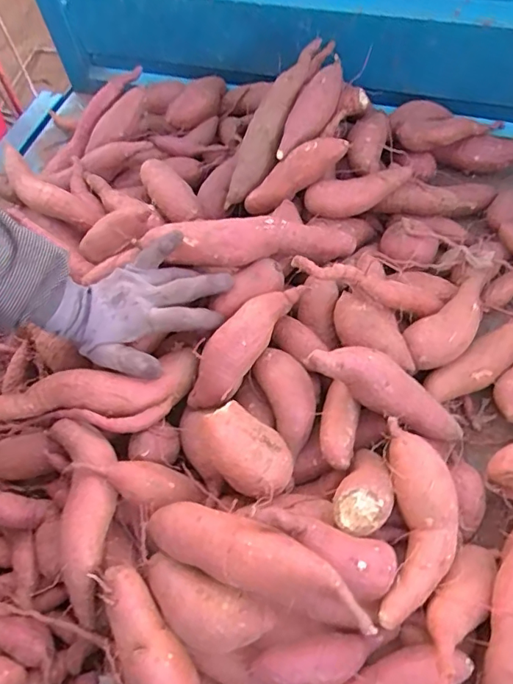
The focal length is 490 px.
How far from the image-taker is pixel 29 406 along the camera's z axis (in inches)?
17.75

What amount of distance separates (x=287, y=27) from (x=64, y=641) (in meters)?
0.73

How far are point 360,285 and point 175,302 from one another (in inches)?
6.93

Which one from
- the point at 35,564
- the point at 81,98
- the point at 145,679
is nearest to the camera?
the point at 145,679

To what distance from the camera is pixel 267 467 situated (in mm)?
396

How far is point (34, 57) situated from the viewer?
2.01 meters

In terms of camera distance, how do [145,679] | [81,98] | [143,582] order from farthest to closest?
[81,98] > [143,582] > [145,679]

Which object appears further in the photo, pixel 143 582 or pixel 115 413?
pixel 115 413

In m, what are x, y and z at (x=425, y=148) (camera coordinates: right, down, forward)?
(0.221, -0.252, 0.636)

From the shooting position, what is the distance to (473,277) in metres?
0.53

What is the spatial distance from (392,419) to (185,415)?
193 millimetres

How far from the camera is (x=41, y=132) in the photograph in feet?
2.66

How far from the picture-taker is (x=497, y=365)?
48.7 centimetres

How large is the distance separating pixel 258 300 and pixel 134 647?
0.960ft

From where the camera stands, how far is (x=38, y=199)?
578 millimetres

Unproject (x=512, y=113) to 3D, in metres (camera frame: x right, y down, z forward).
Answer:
(0.341, -0.304, 0.648)

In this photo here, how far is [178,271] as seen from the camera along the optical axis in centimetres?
47.9

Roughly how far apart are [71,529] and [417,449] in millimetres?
284

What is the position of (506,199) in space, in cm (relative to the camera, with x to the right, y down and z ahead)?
(31.2, -17.8, 60.9)

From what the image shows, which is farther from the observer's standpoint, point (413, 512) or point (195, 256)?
point (195, 256)

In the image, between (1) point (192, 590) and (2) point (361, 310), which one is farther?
(2) point (361, 310)

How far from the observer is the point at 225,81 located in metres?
0.74

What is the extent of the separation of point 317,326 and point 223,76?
46.9cm
